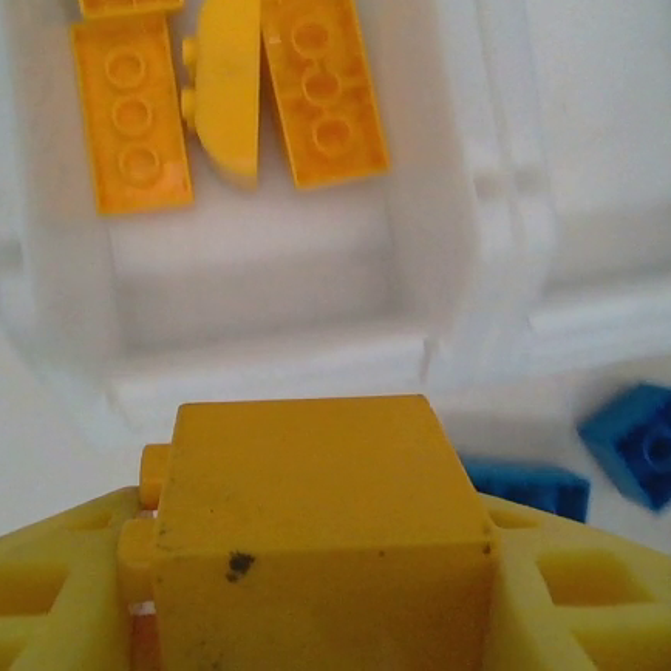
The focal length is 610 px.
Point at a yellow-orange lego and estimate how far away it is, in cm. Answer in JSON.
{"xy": [313, 36], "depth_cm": 19.5}
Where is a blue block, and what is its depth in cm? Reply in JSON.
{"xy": [645, 438], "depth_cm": 20.7}
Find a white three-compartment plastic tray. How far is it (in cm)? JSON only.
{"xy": [580, 206], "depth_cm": 22.4}
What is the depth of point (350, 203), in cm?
21.8
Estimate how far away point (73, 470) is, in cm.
21.3
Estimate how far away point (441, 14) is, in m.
0.144
